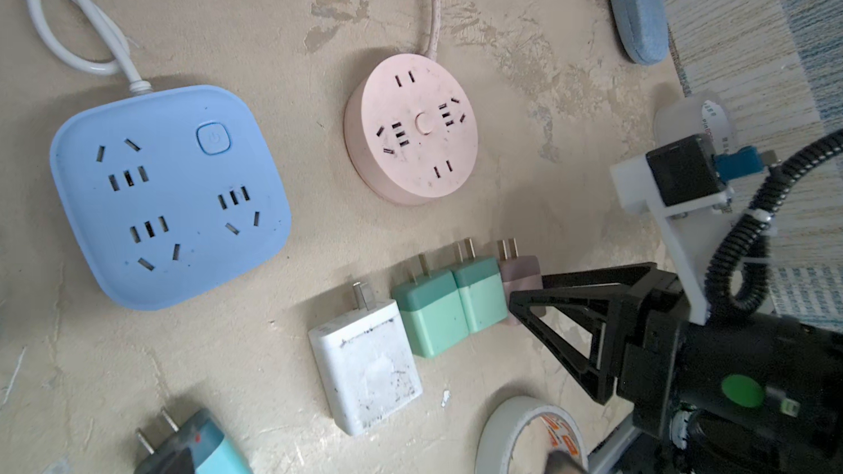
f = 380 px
If the photo were a map with north at the top, would the teal plug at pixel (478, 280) be south of the blue square power strip at pixel (167, 179)?
yes
If a cursor that belongs on the blue square power strip at pixel (167, 179) sat on the teal plug instead, which way would it be off, right or left?
right
Shifting my gaze from the blue square power strip at pixel (167, 179) to the round pink power strip at pixel (411, 122) in this shot, do my eyes move right or left?
right
